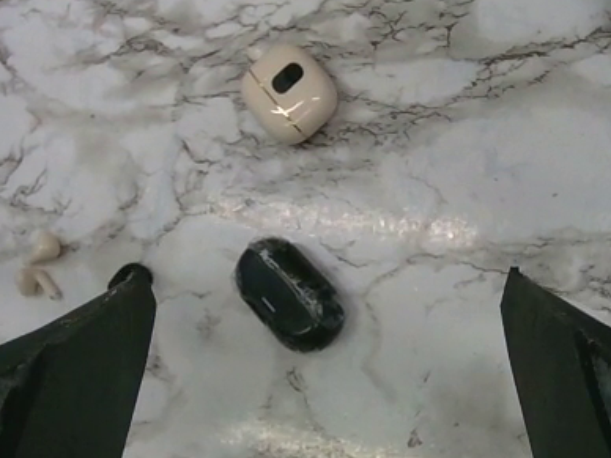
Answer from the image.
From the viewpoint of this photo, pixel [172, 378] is 14.2in away.
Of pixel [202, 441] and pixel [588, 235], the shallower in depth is pixel [588, 235].
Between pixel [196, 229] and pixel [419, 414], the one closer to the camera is pixel [419, 414].
